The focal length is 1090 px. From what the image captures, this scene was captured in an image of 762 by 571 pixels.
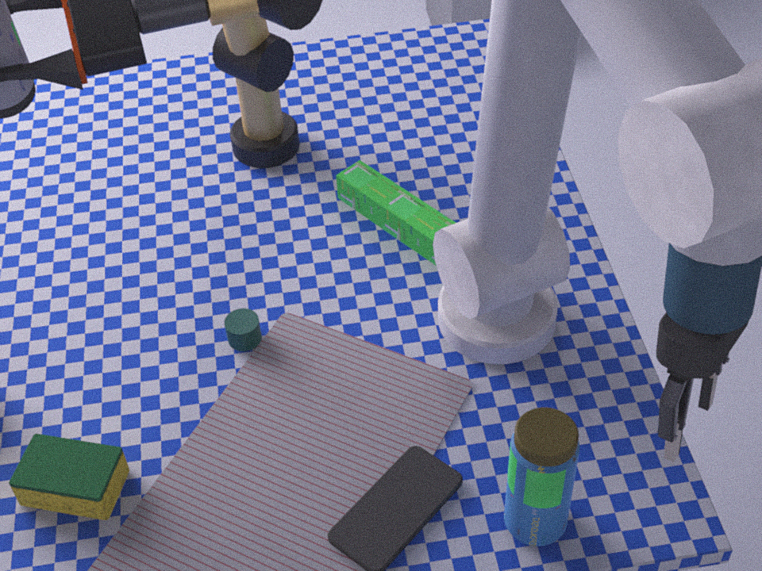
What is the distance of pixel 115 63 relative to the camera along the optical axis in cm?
103.8

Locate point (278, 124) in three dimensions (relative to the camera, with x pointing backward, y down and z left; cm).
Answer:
(-143.4, -21.1, 13.5)

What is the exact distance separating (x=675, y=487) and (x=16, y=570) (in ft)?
2.146

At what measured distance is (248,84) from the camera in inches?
54.05

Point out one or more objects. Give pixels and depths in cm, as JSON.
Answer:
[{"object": "phone", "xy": [394, 509], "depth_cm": 107.5}, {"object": "cap", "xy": [243, 329], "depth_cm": 121.5}]

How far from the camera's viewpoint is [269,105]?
1401 mm

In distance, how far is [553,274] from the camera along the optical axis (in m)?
1.153

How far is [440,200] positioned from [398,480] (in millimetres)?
432

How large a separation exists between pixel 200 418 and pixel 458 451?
0.916 feet

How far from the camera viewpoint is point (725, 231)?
71.1 cm

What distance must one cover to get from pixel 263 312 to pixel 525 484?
0.424 m

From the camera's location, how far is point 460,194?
1403 mm

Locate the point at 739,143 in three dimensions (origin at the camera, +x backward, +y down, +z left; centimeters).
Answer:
(-67.7, -8.8, -22.3)

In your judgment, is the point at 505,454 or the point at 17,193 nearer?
the point at 505,454

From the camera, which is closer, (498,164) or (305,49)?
(498,164)

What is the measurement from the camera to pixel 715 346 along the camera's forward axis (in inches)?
31.67

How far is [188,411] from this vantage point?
1.179 meters

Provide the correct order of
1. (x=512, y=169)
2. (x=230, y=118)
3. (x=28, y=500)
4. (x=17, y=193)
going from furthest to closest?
(x=230, y=118) → (x=17, y=193) → (x=28, y=500) → (x=512, y=169)
